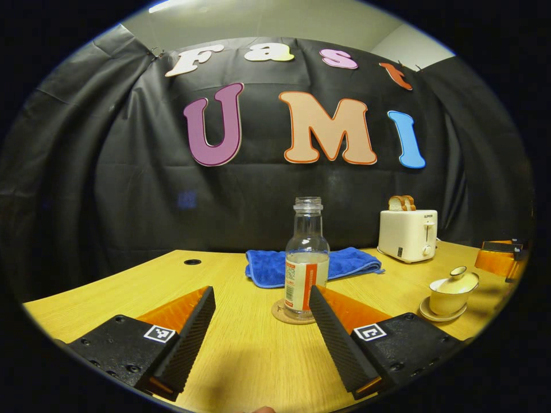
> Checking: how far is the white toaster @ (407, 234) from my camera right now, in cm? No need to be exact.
41
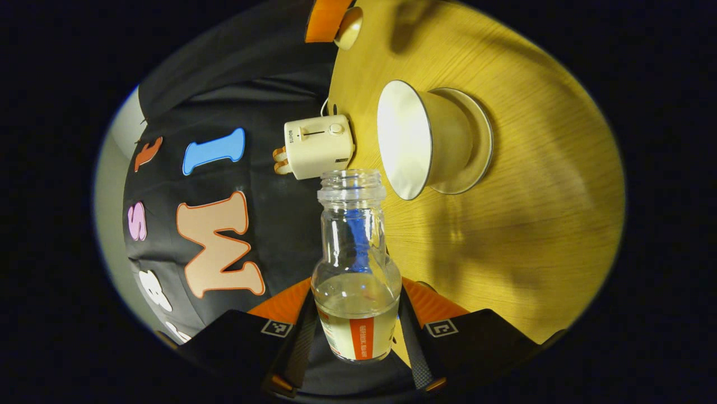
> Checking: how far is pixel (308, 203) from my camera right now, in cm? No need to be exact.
53
